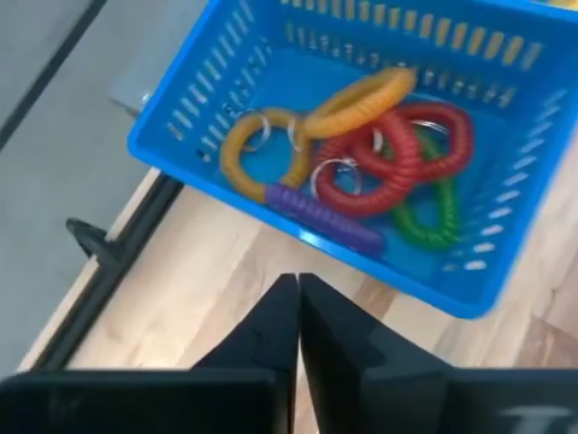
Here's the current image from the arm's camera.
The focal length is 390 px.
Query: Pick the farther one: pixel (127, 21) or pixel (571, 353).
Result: Pixel (127, 21)
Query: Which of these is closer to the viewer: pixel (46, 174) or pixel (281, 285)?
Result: Pixel (281, 285)
